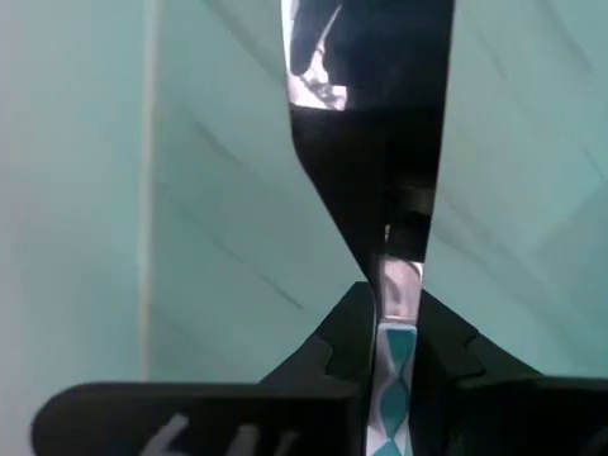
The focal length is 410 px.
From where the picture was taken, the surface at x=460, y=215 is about twelve centimetres away.
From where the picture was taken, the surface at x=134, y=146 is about twelve centimetres away.
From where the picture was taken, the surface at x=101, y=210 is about twelve centimetres away.
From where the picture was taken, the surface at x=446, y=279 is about thirteen centimetres away.
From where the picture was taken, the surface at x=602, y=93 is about twelve centimetres away.
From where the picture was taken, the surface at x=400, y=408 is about eight centimetres away.
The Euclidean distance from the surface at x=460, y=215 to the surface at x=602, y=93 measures six centimetres.
